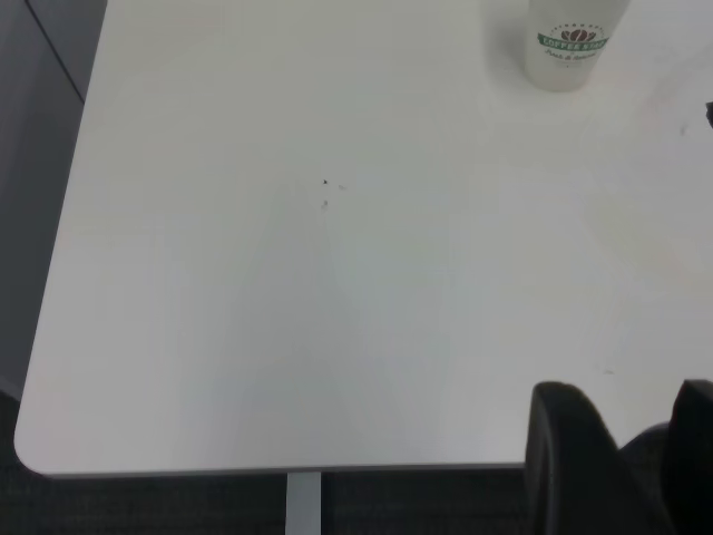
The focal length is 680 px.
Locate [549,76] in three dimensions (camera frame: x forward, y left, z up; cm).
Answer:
(58.9, -15.9, 17.1)

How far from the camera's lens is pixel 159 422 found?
0.474 meters

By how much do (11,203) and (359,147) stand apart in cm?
54.1

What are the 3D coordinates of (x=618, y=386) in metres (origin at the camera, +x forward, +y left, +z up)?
(0.478, -0.177, -0.077)

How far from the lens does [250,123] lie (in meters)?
0.598

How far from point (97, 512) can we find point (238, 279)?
0.941m

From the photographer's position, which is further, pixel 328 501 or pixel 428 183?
pixel 328 501

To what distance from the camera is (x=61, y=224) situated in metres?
0.552

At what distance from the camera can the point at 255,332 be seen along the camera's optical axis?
1.655 feet

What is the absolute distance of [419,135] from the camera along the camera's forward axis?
587mm

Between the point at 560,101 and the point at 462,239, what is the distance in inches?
6.52

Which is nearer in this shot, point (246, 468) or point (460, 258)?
point (246, 468)

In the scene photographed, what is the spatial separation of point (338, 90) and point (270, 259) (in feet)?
0.586

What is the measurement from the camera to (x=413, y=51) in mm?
630

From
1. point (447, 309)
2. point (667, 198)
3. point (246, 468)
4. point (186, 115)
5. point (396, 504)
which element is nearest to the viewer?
point (246, 468)

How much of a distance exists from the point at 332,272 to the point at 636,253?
23.4 centimetres

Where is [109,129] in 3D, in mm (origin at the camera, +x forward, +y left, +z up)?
(598, 221, 127)

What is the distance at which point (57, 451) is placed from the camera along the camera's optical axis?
466mm

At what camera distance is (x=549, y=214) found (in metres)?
0.546

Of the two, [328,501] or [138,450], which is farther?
[328,501]

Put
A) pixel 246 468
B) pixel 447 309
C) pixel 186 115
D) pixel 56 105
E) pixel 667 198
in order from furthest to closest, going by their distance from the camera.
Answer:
pixel 56 105, pixel 186 115, pixel 667 198, pixel 447 309, pixel 246 468

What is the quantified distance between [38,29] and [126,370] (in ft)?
2.028

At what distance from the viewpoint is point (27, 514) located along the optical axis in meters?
1.268
